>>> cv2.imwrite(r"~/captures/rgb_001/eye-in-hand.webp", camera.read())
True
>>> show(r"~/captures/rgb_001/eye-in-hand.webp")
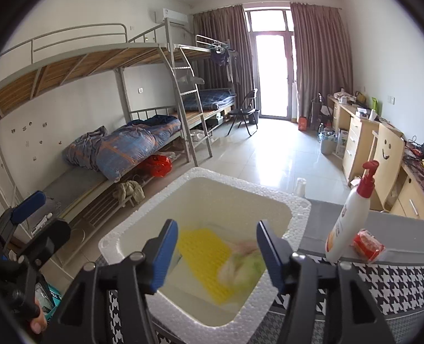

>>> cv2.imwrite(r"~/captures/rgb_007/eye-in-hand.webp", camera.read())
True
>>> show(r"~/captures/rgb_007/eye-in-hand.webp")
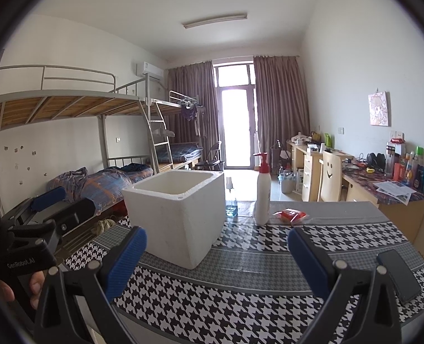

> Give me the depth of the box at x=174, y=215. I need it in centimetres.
27 centimeters
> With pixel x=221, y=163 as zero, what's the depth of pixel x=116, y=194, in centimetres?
-229 centimeters
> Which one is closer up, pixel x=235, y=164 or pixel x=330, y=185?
Pixel x=330, y=185
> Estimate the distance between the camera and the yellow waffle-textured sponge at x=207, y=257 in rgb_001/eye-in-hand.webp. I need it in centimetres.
21 centimeters
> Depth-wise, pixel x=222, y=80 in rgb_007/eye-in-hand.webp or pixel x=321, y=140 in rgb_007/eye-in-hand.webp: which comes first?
Pixel x=321, y=140 in rgb_007/eye-in-hand.webp
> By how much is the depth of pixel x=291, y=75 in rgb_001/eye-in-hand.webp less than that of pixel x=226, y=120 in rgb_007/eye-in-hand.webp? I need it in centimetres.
112 centimeters
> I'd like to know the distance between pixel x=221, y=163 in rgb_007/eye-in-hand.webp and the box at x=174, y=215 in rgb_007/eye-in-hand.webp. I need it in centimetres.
334 centimeters
